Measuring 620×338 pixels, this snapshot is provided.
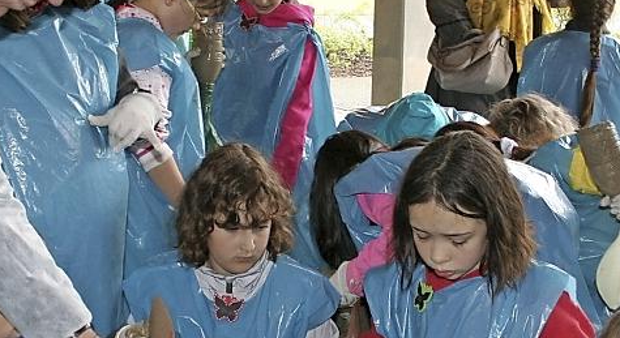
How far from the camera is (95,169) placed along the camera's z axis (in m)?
2.75

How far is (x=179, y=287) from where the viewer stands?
98.8 inches

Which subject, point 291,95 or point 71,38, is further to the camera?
point 291,95

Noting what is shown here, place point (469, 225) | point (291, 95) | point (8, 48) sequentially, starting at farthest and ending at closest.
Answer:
point (291, 95), point (8, 48), point (469, 225)

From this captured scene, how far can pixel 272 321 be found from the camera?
249cm

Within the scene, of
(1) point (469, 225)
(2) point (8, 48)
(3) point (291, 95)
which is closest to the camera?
(1) point (469, 225)

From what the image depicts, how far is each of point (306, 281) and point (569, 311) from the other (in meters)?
0.65

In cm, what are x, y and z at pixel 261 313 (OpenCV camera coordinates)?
(-12, 35, 249)

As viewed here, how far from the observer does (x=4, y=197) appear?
1756 mm

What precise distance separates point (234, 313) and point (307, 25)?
1925mm

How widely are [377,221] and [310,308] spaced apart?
0.40 meters

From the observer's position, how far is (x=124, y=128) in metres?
2.73

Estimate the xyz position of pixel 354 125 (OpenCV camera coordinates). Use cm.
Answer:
(16, -16, 388)

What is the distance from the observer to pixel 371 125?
3787 millimetres

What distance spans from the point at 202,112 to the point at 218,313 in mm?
1712

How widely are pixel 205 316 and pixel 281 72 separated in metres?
1.80

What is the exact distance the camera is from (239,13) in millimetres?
4308

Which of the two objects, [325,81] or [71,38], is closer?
[71,38]

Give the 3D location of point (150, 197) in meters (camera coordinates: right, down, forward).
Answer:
(-0.49, 0.09, 3.15)

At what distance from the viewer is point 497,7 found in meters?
4.20

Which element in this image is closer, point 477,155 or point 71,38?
point 477,155

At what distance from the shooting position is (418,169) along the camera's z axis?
221 centimetres

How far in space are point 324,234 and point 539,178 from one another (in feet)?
2.61
